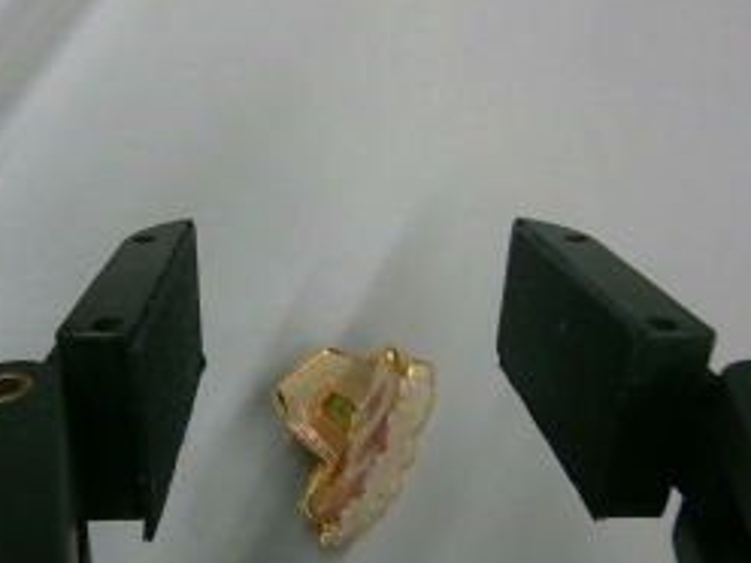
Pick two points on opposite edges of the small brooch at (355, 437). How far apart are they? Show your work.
Physical size ≈ 3.4 cm
Opposite edges: (355, 355), (355, 537)
Apparent size = 537 - 355 = 182 px
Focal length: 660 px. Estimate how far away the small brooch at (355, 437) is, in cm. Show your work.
Distance = focal length * physical size / apparent size = 660 * 3.4 / 182 = 12.3 cm
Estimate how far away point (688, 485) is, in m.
0.070
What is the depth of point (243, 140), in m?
0.145
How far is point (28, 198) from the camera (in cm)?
13.7
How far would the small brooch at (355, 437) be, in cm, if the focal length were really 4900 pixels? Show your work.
Distance = focal length * physical size / apparent size = 4900 * 3.4 / 182 = 91.5 cm
